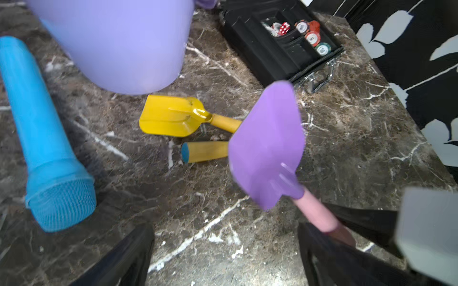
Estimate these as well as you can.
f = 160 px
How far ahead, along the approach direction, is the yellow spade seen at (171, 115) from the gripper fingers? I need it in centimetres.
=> Close to 15.5 cm.
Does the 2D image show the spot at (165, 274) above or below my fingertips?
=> The spot at (165, 274) appears below the fingertips in the 2D image.
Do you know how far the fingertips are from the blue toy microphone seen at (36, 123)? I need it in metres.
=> roughly 0.218 m
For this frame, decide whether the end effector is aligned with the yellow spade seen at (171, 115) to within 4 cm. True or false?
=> false
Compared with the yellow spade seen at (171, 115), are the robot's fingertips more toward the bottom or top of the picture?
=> The robot's fingertips are closer to the bottom edge than the yellow spade seen at (171, 115).
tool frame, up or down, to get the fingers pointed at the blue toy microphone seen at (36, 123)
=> It's up in the gripper's frame.
